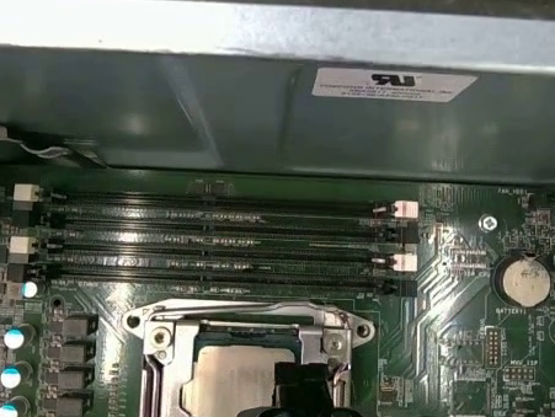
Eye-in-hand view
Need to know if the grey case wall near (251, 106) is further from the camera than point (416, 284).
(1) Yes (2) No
(2) No
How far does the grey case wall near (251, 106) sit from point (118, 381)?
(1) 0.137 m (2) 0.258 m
(1) 0.137 m
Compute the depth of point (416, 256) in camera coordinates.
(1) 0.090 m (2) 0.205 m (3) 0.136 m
(2) 0.205 m
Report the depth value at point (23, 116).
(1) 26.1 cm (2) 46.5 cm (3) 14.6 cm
(3) 14.6 cm
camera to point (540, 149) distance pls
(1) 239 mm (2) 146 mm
(2) 146 mm
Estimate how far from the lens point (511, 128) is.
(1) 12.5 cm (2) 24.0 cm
(1) 12.5 cm
